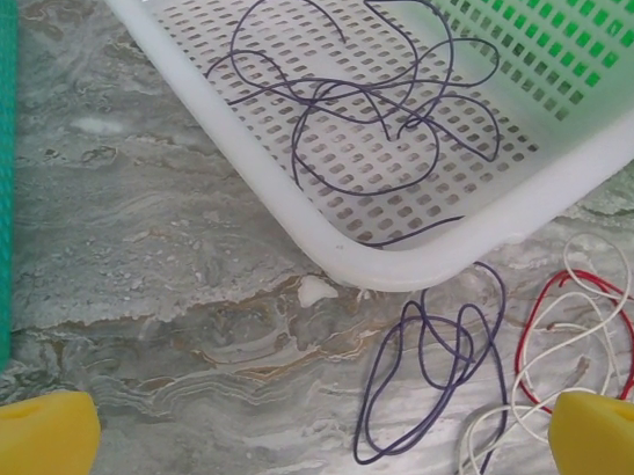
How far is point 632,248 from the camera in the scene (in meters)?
0.285

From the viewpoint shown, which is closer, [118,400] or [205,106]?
[205,106]

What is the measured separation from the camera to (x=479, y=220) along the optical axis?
0.512ft

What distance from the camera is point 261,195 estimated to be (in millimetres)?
155

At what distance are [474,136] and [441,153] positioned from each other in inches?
1.21

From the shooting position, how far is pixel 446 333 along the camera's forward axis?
0.246m

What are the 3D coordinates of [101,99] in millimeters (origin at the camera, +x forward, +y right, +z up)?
(306, -145, 93)

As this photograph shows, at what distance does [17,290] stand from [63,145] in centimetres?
9.8

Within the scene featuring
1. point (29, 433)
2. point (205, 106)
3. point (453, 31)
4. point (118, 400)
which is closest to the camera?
point (29, 433)

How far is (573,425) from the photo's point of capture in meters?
0.085

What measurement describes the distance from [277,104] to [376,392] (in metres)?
0.194

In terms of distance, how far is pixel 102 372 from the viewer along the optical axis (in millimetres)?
221

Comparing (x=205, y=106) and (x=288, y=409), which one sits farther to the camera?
(x=288, y=409)

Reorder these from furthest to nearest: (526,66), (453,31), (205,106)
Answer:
(453,31)
(526,66)
(205,106)

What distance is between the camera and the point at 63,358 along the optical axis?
8.75 inches

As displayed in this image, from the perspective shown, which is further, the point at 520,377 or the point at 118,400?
the point at 520,377

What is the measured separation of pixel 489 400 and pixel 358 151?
6.50 inches

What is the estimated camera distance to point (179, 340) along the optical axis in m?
0.232

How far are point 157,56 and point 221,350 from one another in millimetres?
140

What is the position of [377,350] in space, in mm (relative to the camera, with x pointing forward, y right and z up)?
(239, 32, -60)

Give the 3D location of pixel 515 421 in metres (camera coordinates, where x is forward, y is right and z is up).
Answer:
(0.227, 0.100, -0.093)

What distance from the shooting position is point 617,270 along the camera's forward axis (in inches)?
10.85

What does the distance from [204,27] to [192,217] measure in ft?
0.532
